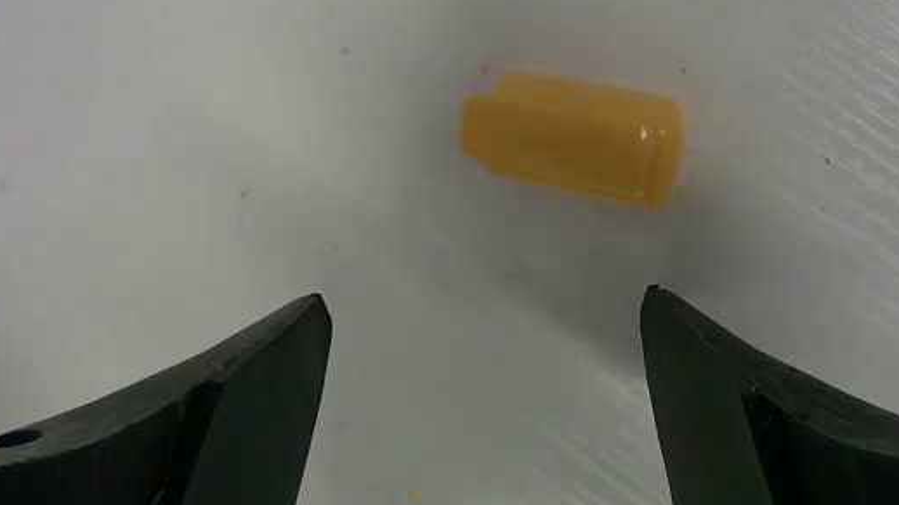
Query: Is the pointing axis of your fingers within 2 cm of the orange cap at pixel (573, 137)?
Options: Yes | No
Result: No
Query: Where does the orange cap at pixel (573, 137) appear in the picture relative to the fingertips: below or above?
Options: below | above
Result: above
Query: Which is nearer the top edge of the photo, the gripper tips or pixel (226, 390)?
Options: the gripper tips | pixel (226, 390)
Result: the gripper tips
